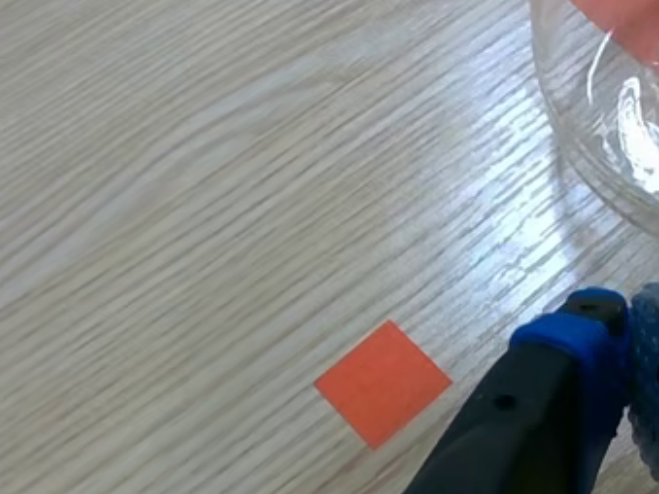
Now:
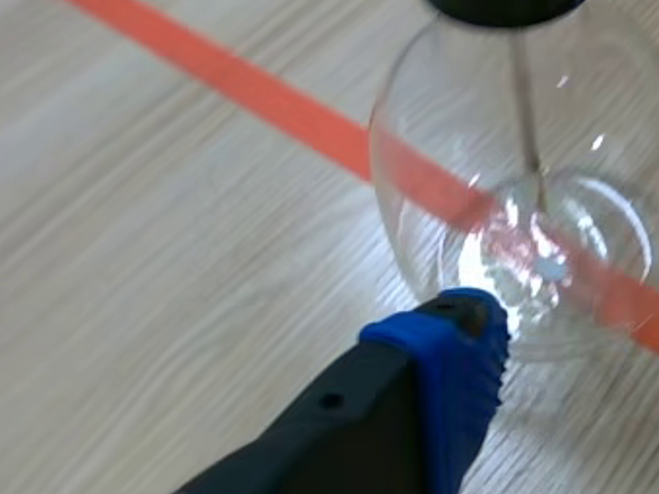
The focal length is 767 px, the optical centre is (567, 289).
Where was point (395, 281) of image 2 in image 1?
[519, 94]
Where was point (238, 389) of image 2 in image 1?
[266, 203]
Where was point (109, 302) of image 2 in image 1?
[120, 45]
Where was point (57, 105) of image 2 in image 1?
out of view
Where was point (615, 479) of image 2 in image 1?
out of view
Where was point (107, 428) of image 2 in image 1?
[80, 219]
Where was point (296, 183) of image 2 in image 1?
out of view
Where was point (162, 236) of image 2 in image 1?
out of view
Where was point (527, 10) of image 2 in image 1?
out of view
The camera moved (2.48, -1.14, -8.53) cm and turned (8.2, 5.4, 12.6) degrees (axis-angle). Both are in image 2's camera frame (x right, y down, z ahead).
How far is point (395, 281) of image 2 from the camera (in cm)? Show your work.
In image 1: (519, 94)
Lens distortion: small
Without the rotation = (519, 94) rotated by (-8.2, -5.4, -12.6) degrees = (419, 228)
Shift in y = 228 - 281 = -53 px
Pixels from centre = 228 - 289 = -61 px
Depth = (focal length · move down - pixels from centre · move ahead) / shift = (767 · (-1.14) - (-61) · (-8.53)) / (-53) = (-874.38 - 520.33) / (-53) = -1394.71 / (-53) = 26.3 cm
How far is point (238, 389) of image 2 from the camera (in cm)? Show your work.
In image 1: (266, 203)
Lens distortion: small
Without the rotation = (266, 203) rotated by (-8.2, -5.4, -12.6) degrees = (179, 390)
Shift in x = 179 - 238 = -59 px
Pixels from centre = 179 - 567 = -388 px
Depth = (focal length · move right - pixels from centre · move ahead) / shift = (767 · 2.48 - (-388) · (-8.53)) / (-59) = (1902.16 - 3309.64) / (-59) = -1407.48 / (-59) = 23.9 cm
